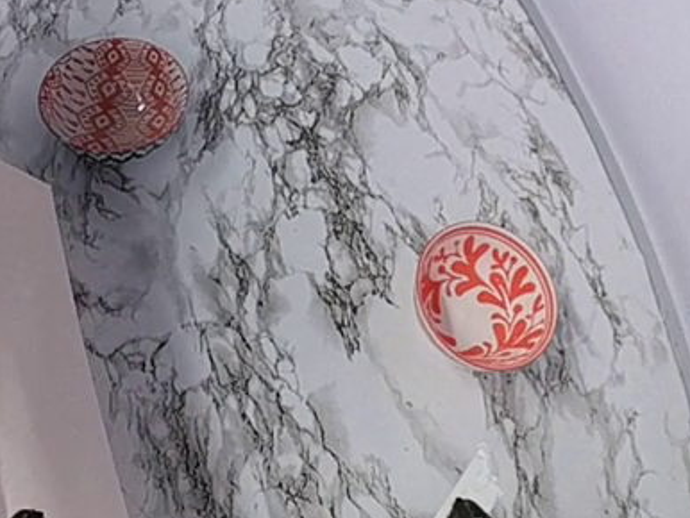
- What distance separates the point at (574, 506) from the camera? Reply in plain English.
- The camera depth at the point at (574, 506) is 44.5 cm.
- Based on this photo, what's the distance between the point at (92, 252) and the point at (372, 367)? Reply in plain English.
- The Euclidean distance from the point at (92, 252) to the point at (372, 367) measures 22.6 cm.
- How much farther into the scene does the point at (599, 2) lie than the point at (379, 358)? Reply in plain English.
- The camera's distance to the point at (599, 2) is greater than its distance to the point at (379, 358) by 16.6 cm.
- What's the camera's distance to the point at (92, 252)? Reply in plain English.
- The camera is separated from the point at (92, 252) by 43.4 cm.
- Looking at this photo, is the point at (681, 150) farther from the camera than the point at (372, 367)? (Y/N)
- Y
- Quick check: how far is the point at (681, 150) from the point at (379, 358)? Reply in plain English.
- The distance separating the point at (681, 150) and the point at (379, 358) is roughly 36.9 cm.
- Can you tell if the point at (363, 109) is more than 85 cm away from the camera? (Y/N)
- N
